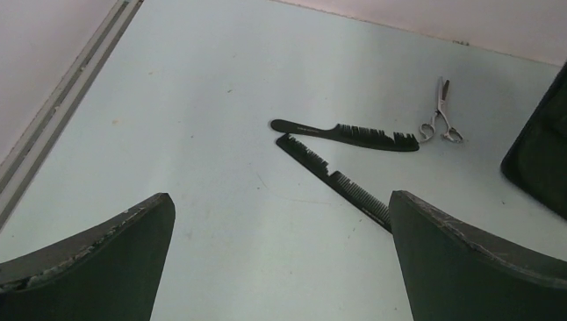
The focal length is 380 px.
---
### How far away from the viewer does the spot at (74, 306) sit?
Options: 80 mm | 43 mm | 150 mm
80 mm

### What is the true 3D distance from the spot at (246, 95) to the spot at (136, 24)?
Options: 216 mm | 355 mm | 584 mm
216 mm

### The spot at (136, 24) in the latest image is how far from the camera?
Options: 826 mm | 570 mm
570 mm

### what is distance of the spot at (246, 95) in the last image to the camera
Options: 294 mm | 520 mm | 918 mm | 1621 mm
520 mm

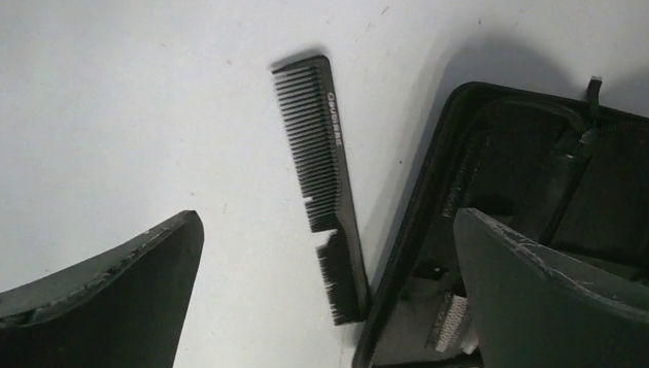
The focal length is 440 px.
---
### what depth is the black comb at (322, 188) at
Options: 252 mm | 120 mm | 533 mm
252 mm

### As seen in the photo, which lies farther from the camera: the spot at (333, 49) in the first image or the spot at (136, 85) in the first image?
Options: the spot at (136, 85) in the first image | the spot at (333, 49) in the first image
the spot at (333, 49) in the first image

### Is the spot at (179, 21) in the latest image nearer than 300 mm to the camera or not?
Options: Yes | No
Yes

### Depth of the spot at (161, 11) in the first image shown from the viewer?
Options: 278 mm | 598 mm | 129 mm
598 mm

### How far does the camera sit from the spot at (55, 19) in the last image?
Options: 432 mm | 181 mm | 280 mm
181 mm

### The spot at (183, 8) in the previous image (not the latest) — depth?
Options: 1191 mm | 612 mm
612 mm

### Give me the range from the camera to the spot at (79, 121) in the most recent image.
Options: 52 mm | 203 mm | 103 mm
203 mm

